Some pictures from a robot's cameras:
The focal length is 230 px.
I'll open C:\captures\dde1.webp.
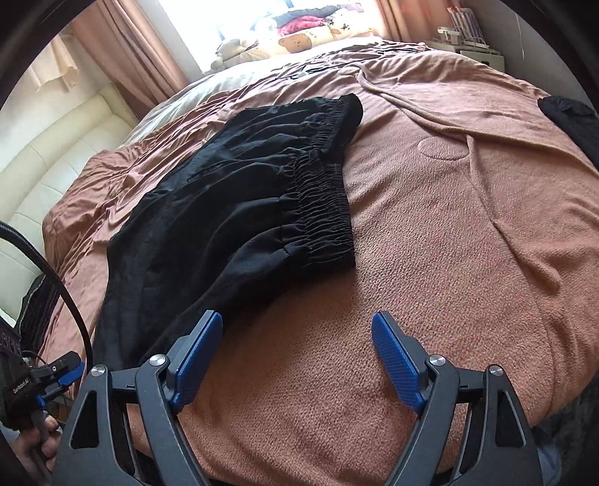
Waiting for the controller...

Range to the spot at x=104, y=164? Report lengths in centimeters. 75.6
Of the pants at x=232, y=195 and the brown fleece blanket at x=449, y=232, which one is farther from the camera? pants
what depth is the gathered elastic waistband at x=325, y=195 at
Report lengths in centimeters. 17.2
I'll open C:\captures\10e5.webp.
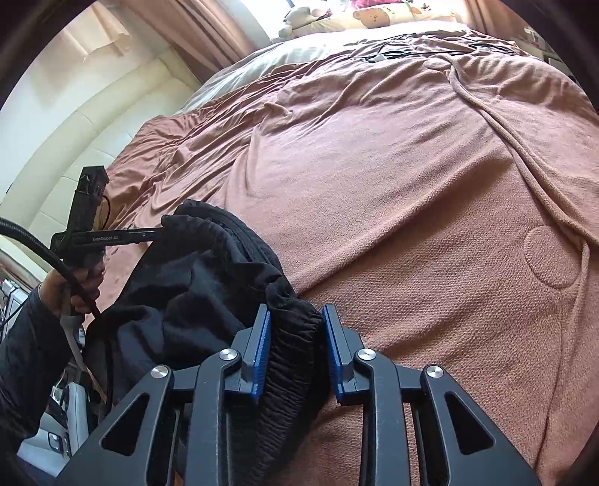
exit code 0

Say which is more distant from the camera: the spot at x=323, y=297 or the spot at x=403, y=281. spot at x=323, y=297
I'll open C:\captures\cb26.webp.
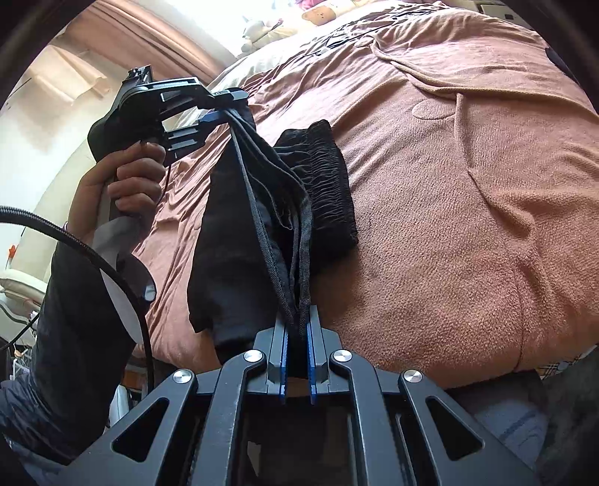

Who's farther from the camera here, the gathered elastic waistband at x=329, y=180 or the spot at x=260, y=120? spot at x=260, y=120
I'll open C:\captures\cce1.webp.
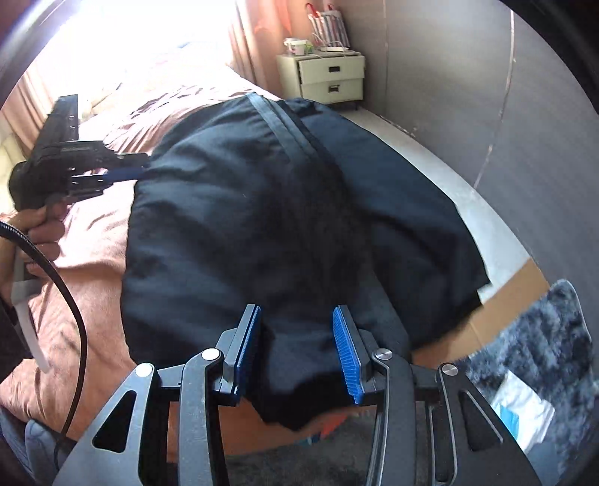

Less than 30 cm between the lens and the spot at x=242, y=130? yes
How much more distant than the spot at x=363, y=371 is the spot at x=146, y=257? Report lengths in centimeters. 6.8
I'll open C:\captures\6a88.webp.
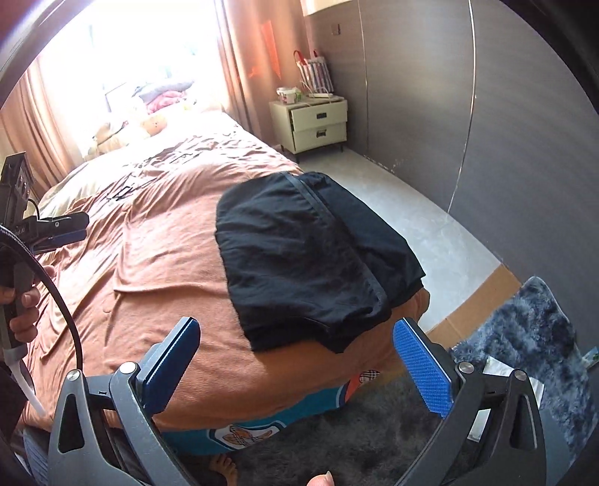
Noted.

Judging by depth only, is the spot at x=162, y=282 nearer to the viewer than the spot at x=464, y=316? yes
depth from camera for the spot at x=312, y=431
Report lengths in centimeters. 53.8
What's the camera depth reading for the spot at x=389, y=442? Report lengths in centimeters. 47.3
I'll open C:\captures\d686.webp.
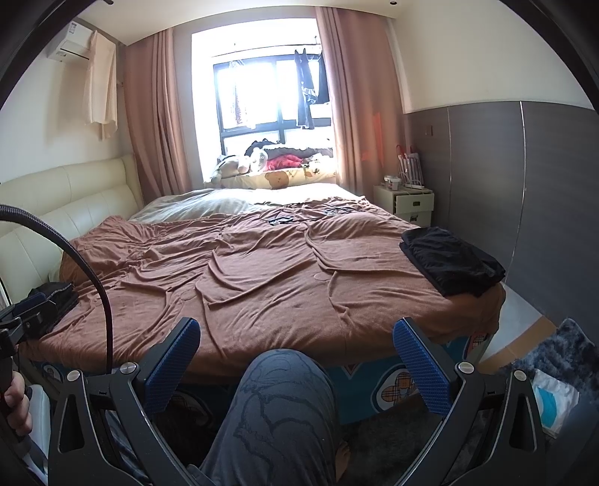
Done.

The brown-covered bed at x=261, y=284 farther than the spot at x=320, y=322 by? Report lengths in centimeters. 12.9
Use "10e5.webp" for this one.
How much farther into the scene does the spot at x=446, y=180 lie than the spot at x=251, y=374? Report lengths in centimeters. 6.6
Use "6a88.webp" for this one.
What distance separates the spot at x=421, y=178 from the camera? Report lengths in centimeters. 126.5
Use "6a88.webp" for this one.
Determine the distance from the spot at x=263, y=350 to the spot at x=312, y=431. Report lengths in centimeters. 45.6
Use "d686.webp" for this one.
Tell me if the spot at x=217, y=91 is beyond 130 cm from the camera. yes
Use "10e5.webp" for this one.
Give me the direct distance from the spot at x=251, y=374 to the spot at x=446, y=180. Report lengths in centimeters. 16.4
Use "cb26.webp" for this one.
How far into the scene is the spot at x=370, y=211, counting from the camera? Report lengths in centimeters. 20.1
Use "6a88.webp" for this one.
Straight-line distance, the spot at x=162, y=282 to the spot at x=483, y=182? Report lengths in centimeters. 134.7
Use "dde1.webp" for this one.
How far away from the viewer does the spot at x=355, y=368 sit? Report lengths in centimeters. 11.8
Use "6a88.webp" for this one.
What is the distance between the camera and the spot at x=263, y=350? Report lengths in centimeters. 30.5
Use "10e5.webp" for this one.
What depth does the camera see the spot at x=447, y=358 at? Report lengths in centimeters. 9.0
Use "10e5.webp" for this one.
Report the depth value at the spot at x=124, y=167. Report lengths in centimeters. 57.4
